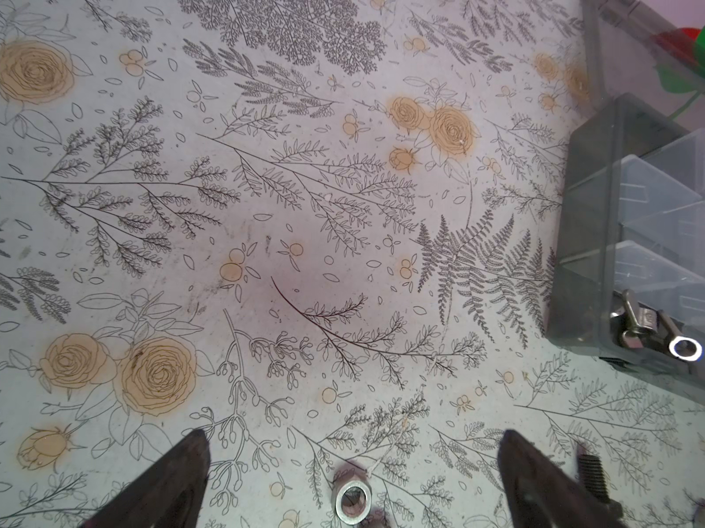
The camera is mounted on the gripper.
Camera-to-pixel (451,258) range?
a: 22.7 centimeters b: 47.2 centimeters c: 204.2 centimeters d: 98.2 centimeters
a
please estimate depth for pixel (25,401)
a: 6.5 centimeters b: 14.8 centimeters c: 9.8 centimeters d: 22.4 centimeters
b
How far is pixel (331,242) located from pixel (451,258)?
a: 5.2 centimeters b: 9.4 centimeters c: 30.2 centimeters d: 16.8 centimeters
b
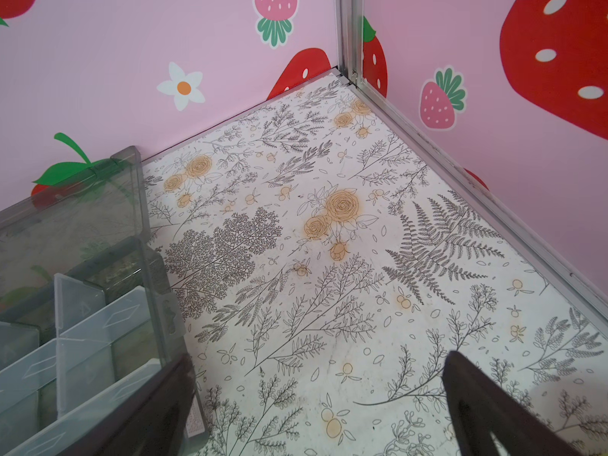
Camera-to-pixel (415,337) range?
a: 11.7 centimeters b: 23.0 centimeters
b
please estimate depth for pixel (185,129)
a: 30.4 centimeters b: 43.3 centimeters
b
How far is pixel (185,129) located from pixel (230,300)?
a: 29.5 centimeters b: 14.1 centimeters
a
